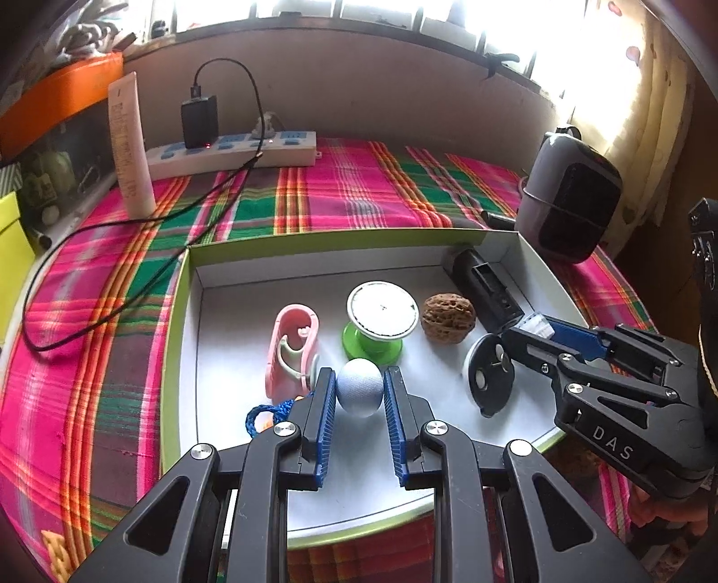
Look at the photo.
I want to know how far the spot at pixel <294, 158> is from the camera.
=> ~11.3 inches
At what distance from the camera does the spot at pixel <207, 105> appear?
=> ~9.0 inches
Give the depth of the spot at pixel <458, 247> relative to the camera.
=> ~7.4 inches
